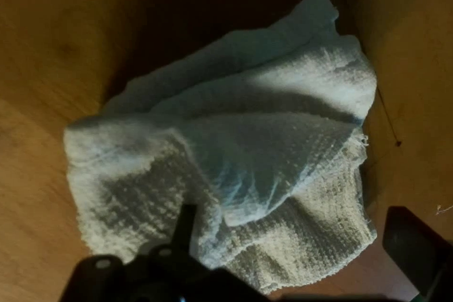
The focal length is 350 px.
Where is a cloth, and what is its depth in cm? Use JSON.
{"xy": [253, 158], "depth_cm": 15.5}
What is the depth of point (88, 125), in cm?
12.0
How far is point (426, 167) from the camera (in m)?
0.285
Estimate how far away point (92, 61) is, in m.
0.148
